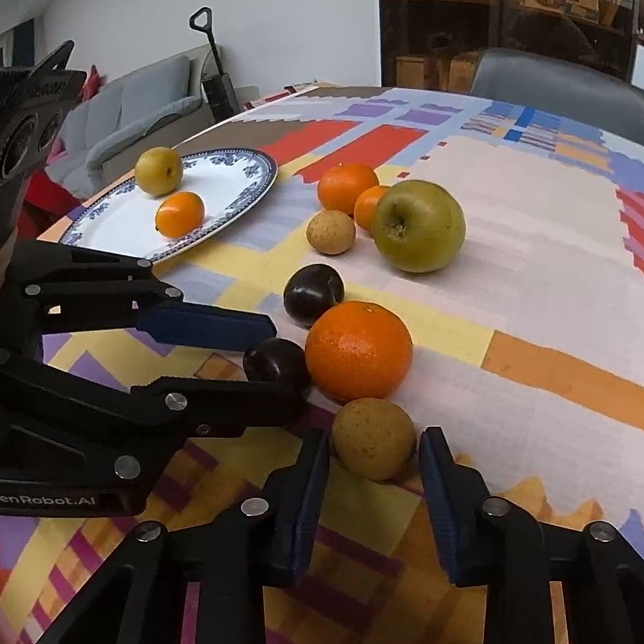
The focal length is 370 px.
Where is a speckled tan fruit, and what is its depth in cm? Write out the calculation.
Position in the image: (373, 435)
Opposite edges: (332, 424), (413, 451)
Size in the image = √((413 - 332)² + (451 - 424)²) = 85 px
True size ≈ 2.7 cm
Distance = focal length × true size / size in the image = 370 × 2.7 / 85 = 11.8 cm
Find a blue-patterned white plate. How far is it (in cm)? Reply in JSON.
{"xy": [231, 179], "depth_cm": 28.4}
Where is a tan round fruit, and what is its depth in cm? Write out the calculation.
Position in the image: (330, 232)
Opposite edges: (306, 232), (355, 232)
Size in the image = 355 - 306 = 49 px
True size ≈ 2.8 cm
Distance = focal length × true size / size in the image = 370 × 2.8 / 49 = 21.1 cm
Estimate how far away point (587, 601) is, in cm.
5.0
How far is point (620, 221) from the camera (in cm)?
24.3
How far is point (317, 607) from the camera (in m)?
0.10
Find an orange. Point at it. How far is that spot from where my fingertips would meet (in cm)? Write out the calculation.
Where the fingertips would meet: pixel (377, 441), depth ≈ 12.9 cm
Orange: pixel (360, 347), depth ≈ 12.4 cm
Ahead = object depth - fingertip depth = 12.4 - 12.9 = -0.5 cm
Right of the fingertips ≈ -0.6 cm
Down from the fingertips ≈ -3.4 cm
Distance = √(ahead² + right² + down²) = √((-0.5)² + (-0.6)² + (-3.4)²) = 3.5 cm
